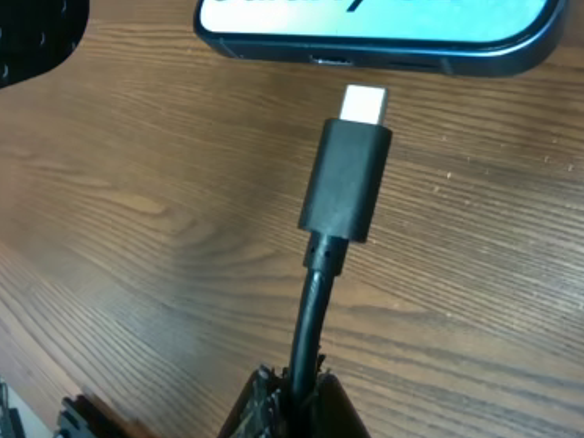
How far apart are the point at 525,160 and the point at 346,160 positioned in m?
0.22

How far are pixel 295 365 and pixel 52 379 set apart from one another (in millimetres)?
550

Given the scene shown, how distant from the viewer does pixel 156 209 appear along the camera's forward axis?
464mm

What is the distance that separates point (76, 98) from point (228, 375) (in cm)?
36.9

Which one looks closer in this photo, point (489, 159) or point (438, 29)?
point (438, 29)

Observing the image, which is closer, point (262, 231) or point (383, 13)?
point (383, 13)

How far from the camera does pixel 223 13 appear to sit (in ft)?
0.35

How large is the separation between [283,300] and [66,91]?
395 millimetres

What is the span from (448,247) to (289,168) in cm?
13.2

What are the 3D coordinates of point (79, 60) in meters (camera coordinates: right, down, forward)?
(-0.241, -0.180, 0.582)

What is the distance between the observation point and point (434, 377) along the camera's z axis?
0.953 ft

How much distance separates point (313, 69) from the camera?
36.7 cm

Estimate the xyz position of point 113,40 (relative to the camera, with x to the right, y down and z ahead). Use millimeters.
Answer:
(-187, -189, 538)

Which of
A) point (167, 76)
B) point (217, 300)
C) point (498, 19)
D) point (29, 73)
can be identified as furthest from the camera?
point (167, 76)

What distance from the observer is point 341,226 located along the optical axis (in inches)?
3.39

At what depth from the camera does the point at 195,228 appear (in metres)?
0.43

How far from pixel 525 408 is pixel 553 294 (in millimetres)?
61

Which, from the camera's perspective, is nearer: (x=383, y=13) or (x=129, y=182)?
(x=383, y=13)

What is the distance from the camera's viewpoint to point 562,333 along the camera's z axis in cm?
25.1

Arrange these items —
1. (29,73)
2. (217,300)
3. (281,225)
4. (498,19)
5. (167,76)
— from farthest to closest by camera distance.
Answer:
(167,76)
(217,300)
(281,225)
(29,73)
(498,19)

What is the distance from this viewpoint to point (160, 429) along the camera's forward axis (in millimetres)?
433

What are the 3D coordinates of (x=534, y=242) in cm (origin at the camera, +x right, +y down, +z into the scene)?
(12.8, 1.2, 26.4)

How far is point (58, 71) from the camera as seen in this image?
0.61m
